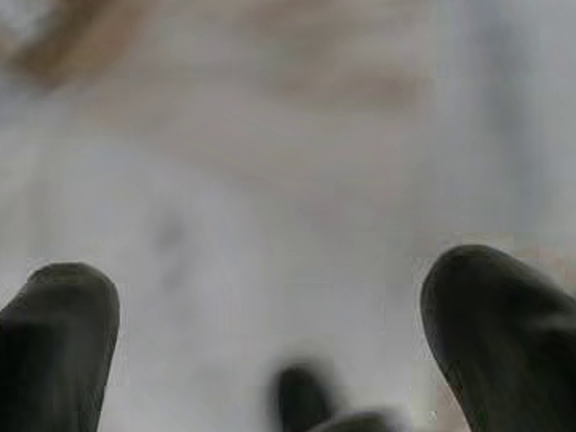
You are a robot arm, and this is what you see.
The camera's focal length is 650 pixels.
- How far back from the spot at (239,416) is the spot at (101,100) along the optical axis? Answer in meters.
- Around 0.110 metres.
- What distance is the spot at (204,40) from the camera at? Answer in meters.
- Around 0.762 metres.
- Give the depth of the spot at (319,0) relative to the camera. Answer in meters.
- Around 0.779 metres.
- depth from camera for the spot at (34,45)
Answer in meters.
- Around 0.711 metres.
